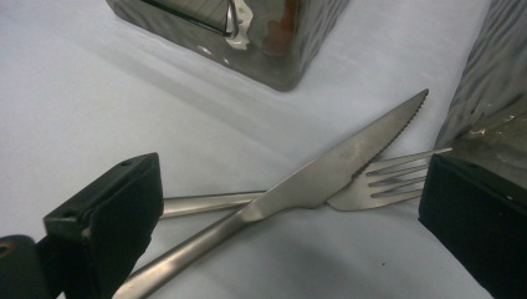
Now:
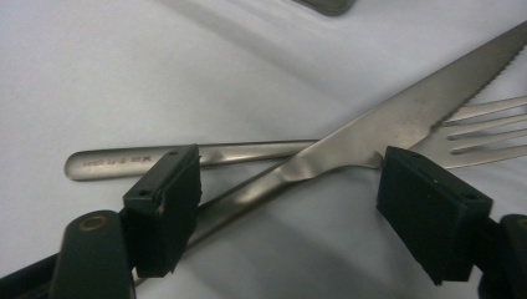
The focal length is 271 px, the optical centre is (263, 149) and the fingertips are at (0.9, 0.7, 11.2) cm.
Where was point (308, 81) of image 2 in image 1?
[265, 142]
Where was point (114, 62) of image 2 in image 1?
[113, 131]
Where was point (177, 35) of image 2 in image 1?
[163, 108]
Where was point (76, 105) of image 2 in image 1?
[81, 167]
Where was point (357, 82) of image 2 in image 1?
[301, 142]
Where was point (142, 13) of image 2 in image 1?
[135, 91]
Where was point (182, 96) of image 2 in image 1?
[167, 158]
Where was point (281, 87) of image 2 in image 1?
[244, 148]
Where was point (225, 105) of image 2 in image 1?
[201, 164]
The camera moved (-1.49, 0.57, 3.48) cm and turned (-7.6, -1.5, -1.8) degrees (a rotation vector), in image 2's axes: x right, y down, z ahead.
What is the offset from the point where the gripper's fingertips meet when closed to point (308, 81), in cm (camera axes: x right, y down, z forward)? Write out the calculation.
In image 1: (265, 142)
Lens distortion: small
With the camera's turn undone = (265, 142) rotated by (7.6, 1.5, 1.8) degrees = (273, 106)
Disparity in x = 273 - 308 = -35 px
Pixels from centre = 273 - 263 = 10 px
Depth = (focal length * move right - pixels from centre * move ahead) / disparity = (271 * (-1.49) - 10 * 3.48) / (-35) = (-403.79 - 34.8) / (-35) = -438.59 / (-35) = 12.5 cm
Right of the camera = (x - centre x) * depth / focal length = (308 - 263) * 12.5 / 271 = 2.1 cm
Down from the camera = (y - centre y) * depth / focal length = (81 - 149) * 12.5 / 271 = -3.1 cm
Offset = (right, down, depth) - fingertips = (2.1, -3.1, 12.5) - (0.9, 0.7, 11.2) = (1.2, -3.8, 1.3) cm
Would closing now pinch that exact spot? no
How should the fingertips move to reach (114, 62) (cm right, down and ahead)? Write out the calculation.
In image 1: (113, 131)
Lens distortion: small
With the camera's turn undone = (113, 131) rotated by (7.6, 1.5, 1.8) degrees = (121, 90)
Disparity in y = 90 - 62 = 28 px
Pixels from centre = 90 - 149 = -59 px
Depth = (focal length * move down - pixels from centre * move ahead) / disparity = (271 * 0.57 - (-59) * 3.48) / 28 = (154.47 - (-205.32)) / 28 = 359.79 / 28 = 12.8 cm
Right of the camera = (x - centre x) * depth / focal length = (114 - 263) * 12.8 / 271 = -7.0 cm
Down from the camera = (y - centre y) * depth / focal length = (62 - 149) * 12.8 / 271 = -4.1 cm
Offset = (right, down, depth) - fingertips = (-7.0, -4.1, 12.8) - (0.9, 0.7, 11.2) = (-7.9, -4.8, 1.6) cm
Would closing now pinch that exact spot? no
